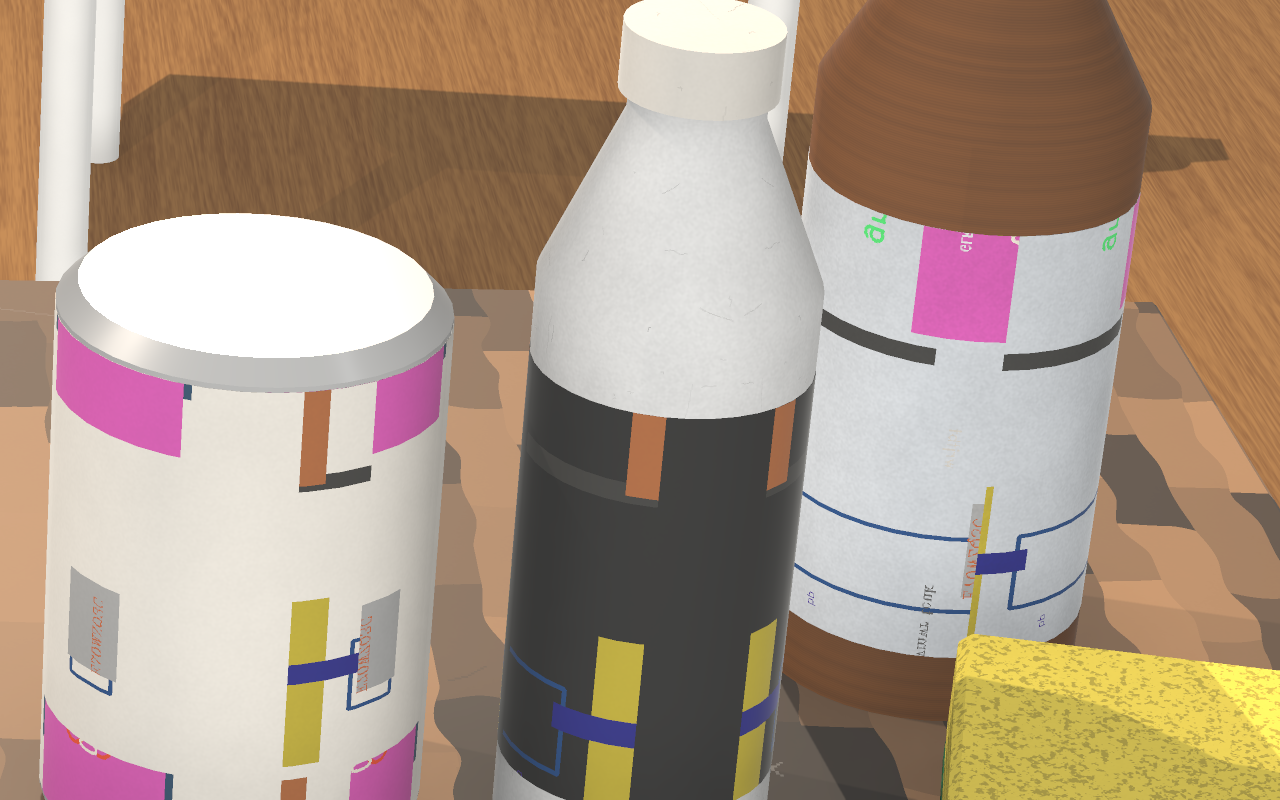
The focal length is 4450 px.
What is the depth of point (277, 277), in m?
0.83
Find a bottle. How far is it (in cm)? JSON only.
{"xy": [664, 435], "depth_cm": 81.6}
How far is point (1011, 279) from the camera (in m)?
0.88
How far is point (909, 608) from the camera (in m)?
0.91
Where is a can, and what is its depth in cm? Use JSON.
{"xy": [242, 514], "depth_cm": 80.5}
